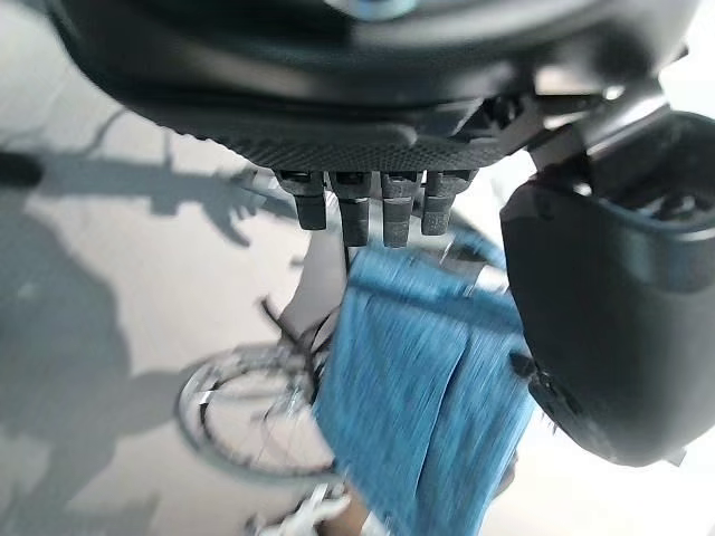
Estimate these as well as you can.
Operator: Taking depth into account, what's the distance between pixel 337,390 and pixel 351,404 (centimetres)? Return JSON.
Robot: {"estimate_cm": 4.6}
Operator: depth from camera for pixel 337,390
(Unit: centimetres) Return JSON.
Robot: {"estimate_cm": 63.9}
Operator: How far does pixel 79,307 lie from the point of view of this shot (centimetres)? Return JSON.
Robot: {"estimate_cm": 65.0}
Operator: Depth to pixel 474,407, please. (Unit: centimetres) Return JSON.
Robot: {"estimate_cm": 43.5}
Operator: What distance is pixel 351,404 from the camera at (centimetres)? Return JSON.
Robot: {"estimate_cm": 60.7}
